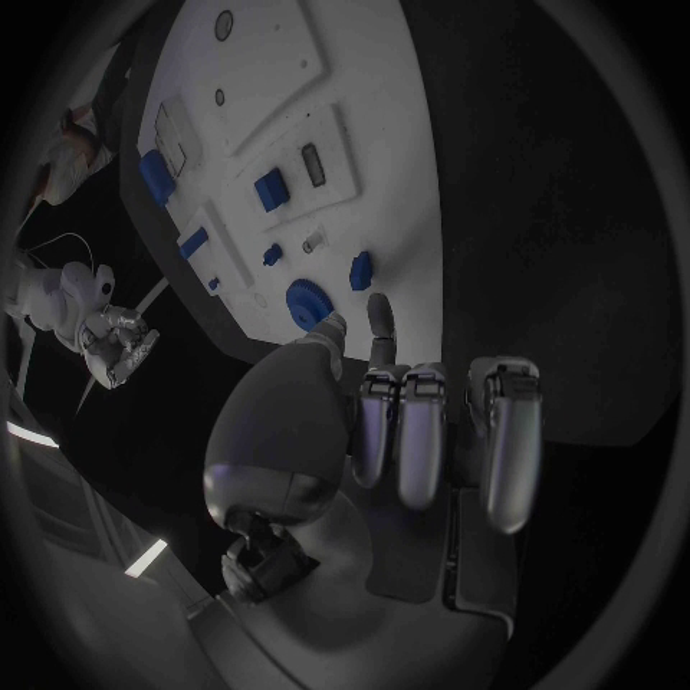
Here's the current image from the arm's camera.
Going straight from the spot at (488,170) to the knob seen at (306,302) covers 19 centimetres.
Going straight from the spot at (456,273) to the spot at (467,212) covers 4 centimetres.
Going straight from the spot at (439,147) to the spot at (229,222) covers 23 centimetres.
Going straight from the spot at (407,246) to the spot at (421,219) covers 2 centimetres.
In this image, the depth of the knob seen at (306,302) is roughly 21 centimetres.
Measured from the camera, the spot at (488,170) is 8 centimetres away.
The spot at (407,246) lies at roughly 13 centimetres from the camera.
